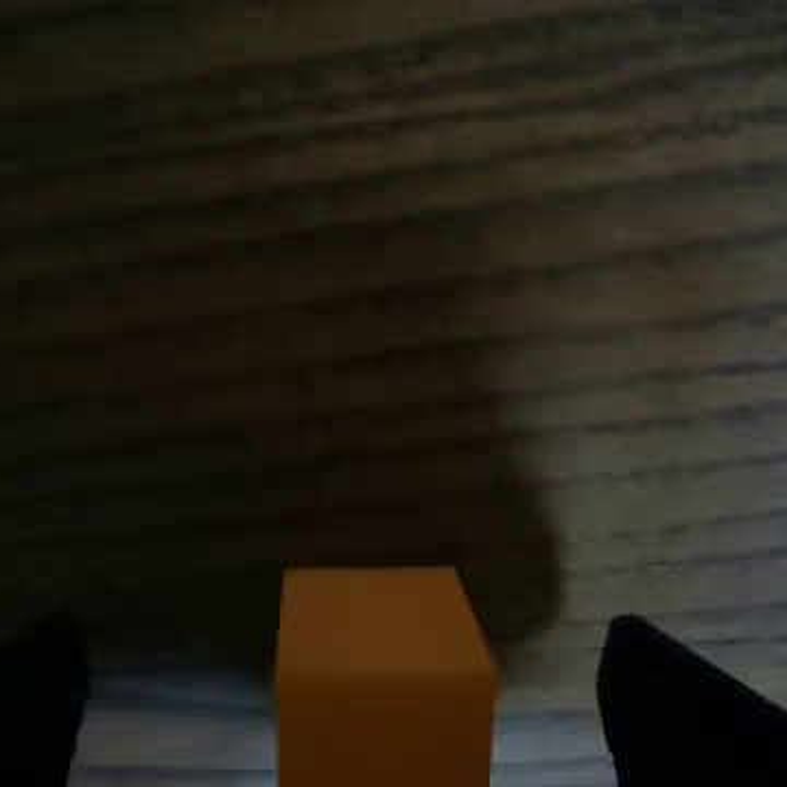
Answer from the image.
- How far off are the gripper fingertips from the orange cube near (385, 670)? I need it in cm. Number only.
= 1.5
